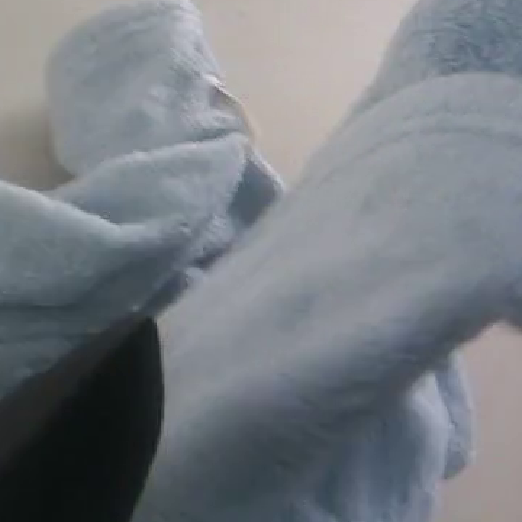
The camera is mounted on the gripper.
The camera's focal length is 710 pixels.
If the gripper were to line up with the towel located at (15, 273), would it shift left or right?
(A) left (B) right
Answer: (A)
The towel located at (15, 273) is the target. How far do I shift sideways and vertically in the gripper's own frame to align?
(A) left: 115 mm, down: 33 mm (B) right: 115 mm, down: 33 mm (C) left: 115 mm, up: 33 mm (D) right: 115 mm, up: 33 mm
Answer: (A)
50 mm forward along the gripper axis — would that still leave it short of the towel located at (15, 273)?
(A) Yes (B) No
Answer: (A)
